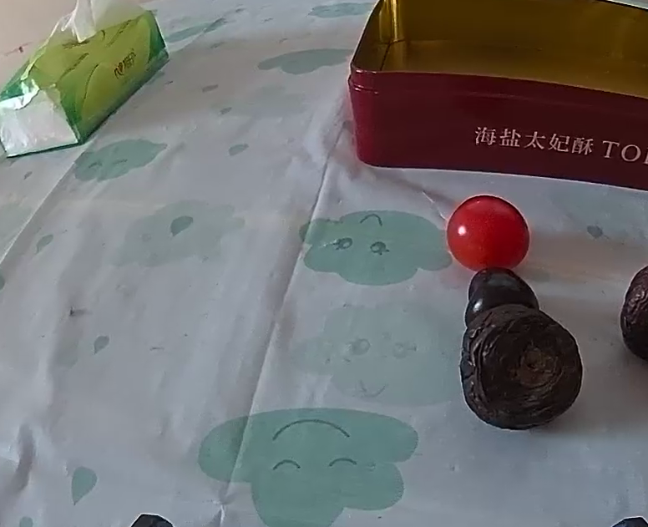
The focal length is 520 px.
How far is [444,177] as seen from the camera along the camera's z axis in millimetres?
240

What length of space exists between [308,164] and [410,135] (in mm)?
57

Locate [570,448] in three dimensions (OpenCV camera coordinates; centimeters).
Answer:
(7.7, 5.6, 13.9)

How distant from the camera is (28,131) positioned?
340 millimetres

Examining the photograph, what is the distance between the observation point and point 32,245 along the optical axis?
265mm

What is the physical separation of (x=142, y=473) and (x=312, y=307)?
8.8 cm

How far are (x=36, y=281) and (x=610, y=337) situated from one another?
0.27 m

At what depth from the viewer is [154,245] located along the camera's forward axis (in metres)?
0.24

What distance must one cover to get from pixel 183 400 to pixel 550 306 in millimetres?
140

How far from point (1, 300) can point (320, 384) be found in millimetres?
187

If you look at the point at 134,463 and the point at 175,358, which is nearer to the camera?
the point at 134,463

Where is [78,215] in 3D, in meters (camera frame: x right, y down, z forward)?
(-0.142, -0.034, 0.274)

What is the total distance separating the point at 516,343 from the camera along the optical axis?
5.42 inches

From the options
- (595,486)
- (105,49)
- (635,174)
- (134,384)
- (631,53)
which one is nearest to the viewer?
(595,486)

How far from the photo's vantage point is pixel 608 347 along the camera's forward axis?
16.2 centimetres

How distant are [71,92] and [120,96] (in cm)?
4.9

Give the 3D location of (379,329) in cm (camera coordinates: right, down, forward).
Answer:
(2.0, 2.4, 18.4)

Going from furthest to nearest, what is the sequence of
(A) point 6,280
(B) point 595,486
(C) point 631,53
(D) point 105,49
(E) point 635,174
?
(D) point 105,49
(C) point 631,53
(A) point 6,280
(E) point 635,174
(B) point 595,486

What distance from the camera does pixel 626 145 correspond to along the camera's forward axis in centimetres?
20.5

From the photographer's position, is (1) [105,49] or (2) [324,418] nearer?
(2) [324,418]

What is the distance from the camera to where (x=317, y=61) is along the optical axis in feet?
1.19

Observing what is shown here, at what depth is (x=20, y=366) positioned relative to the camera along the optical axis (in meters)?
0.20

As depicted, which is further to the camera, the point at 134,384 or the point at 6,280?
the point at 6,280
